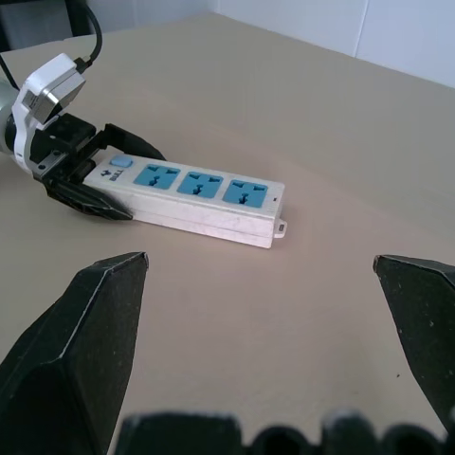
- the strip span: 17.3 centimetres.
